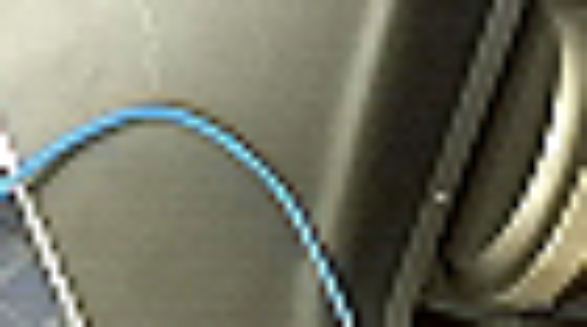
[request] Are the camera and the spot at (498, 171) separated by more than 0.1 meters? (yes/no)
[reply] Yes.
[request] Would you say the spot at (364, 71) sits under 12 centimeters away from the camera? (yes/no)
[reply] No.
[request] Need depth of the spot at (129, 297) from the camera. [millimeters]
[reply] 297 millimeters.
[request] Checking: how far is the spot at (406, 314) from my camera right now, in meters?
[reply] 0.285 meters.
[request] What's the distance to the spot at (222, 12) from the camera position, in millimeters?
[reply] 292 millimeters.
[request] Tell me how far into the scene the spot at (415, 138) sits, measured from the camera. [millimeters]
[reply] 285 millimeters.
